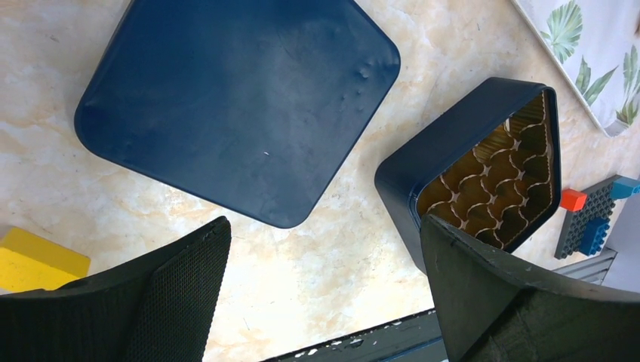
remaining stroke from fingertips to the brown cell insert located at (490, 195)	13.0 cm
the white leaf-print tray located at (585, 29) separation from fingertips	42.2 cm
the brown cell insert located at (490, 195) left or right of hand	right
